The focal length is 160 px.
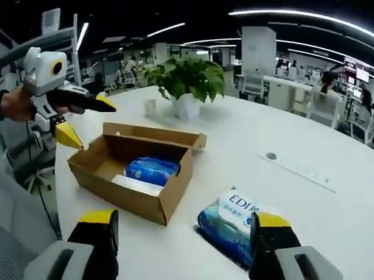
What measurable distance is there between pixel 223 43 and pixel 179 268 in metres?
6.47

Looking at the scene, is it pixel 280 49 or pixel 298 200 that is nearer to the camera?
pixel 298 200

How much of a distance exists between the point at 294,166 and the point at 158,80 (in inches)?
25.03

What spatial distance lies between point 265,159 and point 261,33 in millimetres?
5865

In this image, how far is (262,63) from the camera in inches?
179.92

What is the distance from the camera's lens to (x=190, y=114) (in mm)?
753

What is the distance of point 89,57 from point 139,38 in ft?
6.75

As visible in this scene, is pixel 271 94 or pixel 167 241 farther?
pixel 271 94

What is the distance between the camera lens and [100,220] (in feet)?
0.25

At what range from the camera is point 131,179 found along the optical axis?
0.977ft

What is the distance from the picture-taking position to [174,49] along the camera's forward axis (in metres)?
5.38

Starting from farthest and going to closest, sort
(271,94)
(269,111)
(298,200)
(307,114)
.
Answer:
(271,94) → (307,114) → (269,111) → (298,200)

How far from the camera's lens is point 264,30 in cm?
404.2

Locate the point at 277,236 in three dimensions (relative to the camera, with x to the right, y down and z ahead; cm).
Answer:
(4.9, 5.2, 6.1)

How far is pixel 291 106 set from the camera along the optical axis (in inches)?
117.19

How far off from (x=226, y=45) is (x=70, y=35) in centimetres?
537.2

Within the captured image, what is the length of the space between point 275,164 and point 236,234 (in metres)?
0.30

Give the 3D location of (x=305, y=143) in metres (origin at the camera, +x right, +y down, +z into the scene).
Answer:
(0.482, 0.013, 0.505)

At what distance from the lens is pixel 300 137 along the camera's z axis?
1.813 feet

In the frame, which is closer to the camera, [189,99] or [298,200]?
[298,200]

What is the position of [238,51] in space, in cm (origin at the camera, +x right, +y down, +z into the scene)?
(197.1, -337.5, 500.9)

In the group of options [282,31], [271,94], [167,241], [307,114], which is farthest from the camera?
[282,31]

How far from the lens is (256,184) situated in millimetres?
352
